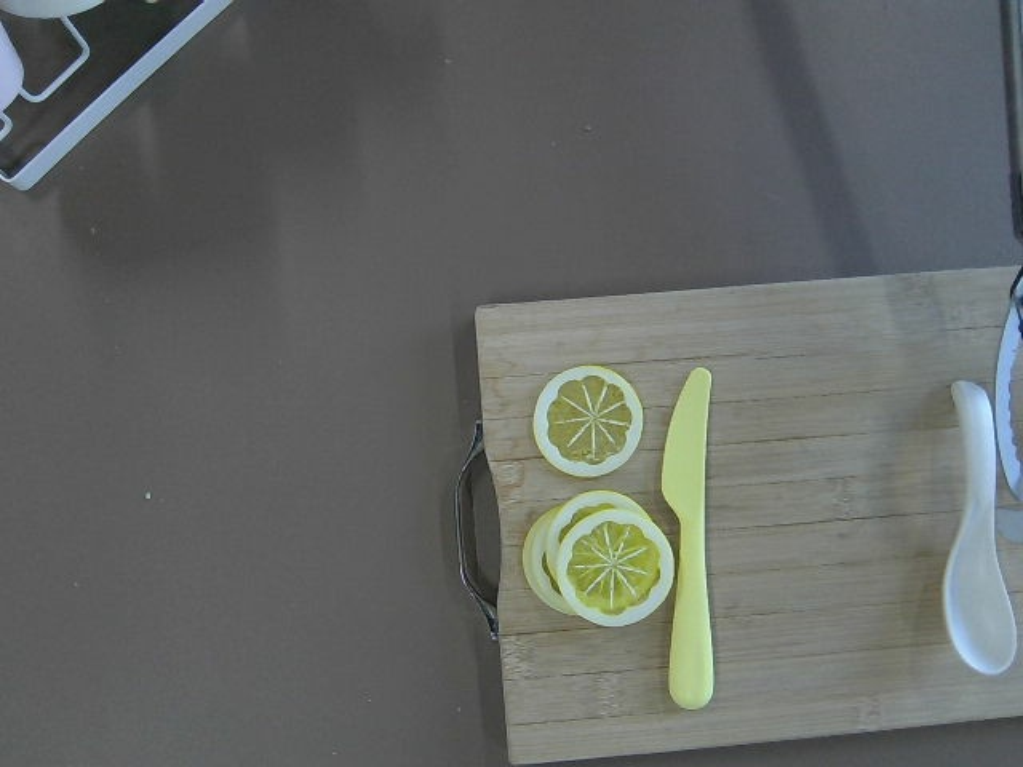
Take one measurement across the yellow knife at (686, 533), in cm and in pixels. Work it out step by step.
Real size ≈ 16.7 cm
Endpoints: (685, 381), (689, 708)
Size in pixels = √((689 − 685)² + (708 − 381)²) = 327 px
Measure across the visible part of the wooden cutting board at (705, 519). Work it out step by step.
Real size ≈ 24.5 cm
Endpoints: (503, 534), (962, 500)
Size in pixels = √((962 − 503)² + (534 − 500)²) = 460 px
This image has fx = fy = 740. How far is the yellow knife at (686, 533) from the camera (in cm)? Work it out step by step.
Depth = focal length × real size ÷ size in pixels = 740 × 16.7 ÷ 327 = 37.8 cm
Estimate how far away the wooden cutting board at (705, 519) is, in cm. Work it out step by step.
Depth = focal length × real size ÷ size in pixels = 740 × 24.5 ÷ 460 = 39.4 cm
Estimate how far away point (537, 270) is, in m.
0.419
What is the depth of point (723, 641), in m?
0.383
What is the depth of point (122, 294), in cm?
41.2
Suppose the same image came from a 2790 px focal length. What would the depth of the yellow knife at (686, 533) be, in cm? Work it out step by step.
Depth = focal length × real size ÷ size in pixels = 2790 × 16.7 ÷ 327 = 142.5 cm
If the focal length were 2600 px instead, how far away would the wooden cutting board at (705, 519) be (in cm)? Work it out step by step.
Depth = focal length × real size ÷ size in pixels = 2600 × 24.5 ÷ 460 = 138.5 cm
